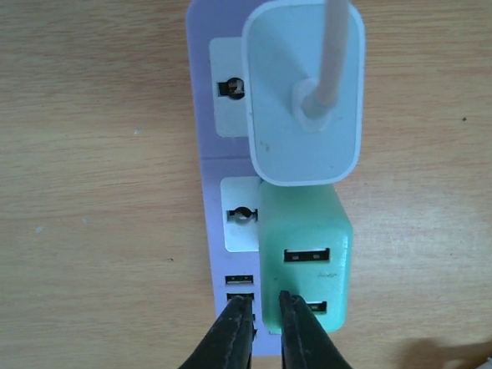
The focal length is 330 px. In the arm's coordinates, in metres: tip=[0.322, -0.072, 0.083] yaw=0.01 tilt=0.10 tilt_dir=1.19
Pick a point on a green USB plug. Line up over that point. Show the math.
Green USB plug: pixel (305, 229)
Where the gripper would land: (266, 313)
Gap right in the picture: about 0.009 m
Gap up in the picture: about 0.027 m
Picture right, in the arm's axes = (cos(yaw), sin(yaw)) = (cos(0.01), sin(0.01)) = (1.000, 0.010)
Picture up, in the arm's axes = (-sin(yaw), cos(yaw)) = (-0.010, 1.000)
Move = gap right * picture right + gap up * picture up = 0.009 * (1.000, 0.010) + 0.027 * (-0.010, 1.000) = (0.009, 0.027) m
Target = tip + move = (0.322, -0.072) + (0.009, 0.027) = (0.331, -0.045) m
Distance to move = sqrt(0.009^2 + 0.027^2) = 0.028 m
Already lined up (within 0.02 m)? 0.028 >= 0.02, so no
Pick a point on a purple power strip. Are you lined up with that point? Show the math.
Purple power strip: pixel (210, 20)
Where the gripper would land: (266, 313)
Gap right in the picture: about -0.018 m
Gap up in the picture: about 0.082 m
Picture right, in the arm's axes = (cos(yaw), sin(yaw)) = (cos(0.01), sin(0.01)) = (1.000, 0.010)
Picture up, in the arm's axes = (-sin(yaw), cos(yaw)) = (-0.010, 1.000)
Move = gap right * picture right + gap up * picture up = -0.018 * (1.000, 0.010) + 0.082 * (-0.010, 1.000) = (-0.019, 0.082) m
Target = tip + move = (0.322, -0.072) + (-0.019, 0.082) = (0.303, 0.010) m
Distance to move = sqrt((-0.019)^2 + 0.082^2) = 0.084 m
Lined up (within 0.02 m)? 0.084 >= 0.02, so no
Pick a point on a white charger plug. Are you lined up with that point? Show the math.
White charger plug: pixel (303, 121)
Where the gripper would land: (266, 313)
Gap right in the picture: about 0.009 m
Gap up in the picture: about 0.055 m
Picture right, in the arm's axes = (cos(yaw), sin(yaw)) = (cos(0.01), sin(0.01)) = (1.000, 0.010)
Picture up, in the arm's axes = (-sin(yaw), cos(yaw)) = (-0.010, 1.000)
Move = gap right * picture right + gap up * picture up = 0.009 * (1.000, 0.010) + 0.055 * (-0.010, 1.000) = (0.008, 0.055) m
Target = tip + move = (0.322, -0.072) + (0.008, 0.055) = (0.330, -0.017) m
Distance to move = sqrt(0.008^2 + 0.055^2) = 0.056 m
Lined up (within 0.02 m)? 0.056 >= 0.02, so no
